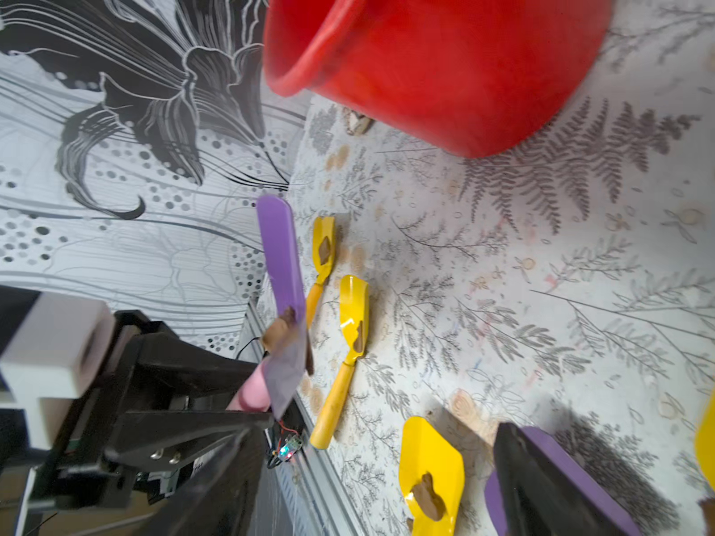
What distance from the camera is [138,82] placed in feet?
1.865

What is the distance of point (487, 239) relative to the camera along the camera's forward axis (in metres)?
0.251

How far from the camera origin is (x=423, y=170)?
330 millimetres

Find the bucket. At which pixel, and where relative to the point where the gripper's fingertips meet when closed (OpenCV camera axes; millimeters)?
(441, 69), offset (40, -155, 72)

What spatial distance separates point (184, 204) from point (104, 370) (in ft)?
1.826

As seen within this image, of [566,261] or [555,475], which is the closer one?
[555,475]

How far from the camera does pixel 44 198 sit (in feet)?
1.849

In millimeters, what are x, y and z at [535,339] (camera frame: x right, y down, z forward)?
(129, 48, 207)

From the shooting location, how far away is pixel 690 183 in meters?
0.152

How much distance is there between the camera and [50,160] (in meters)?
0.551

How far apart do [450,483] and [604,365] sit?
0.143m

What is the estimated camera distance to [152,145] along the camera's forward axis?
1.994 ft

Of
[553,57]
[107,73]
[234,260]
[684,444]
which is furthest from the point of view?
[234,260]

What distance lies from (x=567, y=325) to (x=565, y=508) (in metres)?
0.165

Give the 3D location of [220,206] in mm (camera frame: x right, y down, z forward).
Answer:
(-304, -130, 700)

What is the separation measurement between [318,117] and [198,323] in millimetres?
537

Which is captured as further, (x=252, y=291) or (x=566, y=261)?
(x=252, y=291)

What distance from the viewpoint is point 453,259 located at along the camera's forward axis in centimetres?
27.8
